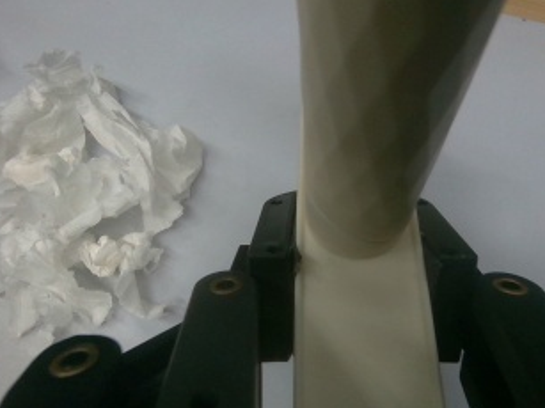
Seen from the camera, the brush handle at (x=375, y=126) lies at a depth of five centimetres.
A string stretched from pixel (x=244, y=102) to the brush handle at (x=375, y=126) would measure nineteen centimetres.
Pixel (x=316, y=236) has a depth from the camera of eight centimetres.
Pixel (x=279, y=329) appears at a camera distance of eight centimetres.
Out of pixel (x=405, y=286) and pixel (x=480, y=98), closest to the camera is pixel (x=405, y=286).
The scene depth at pixel (x=244, y=102) is twenty-three centimetres.
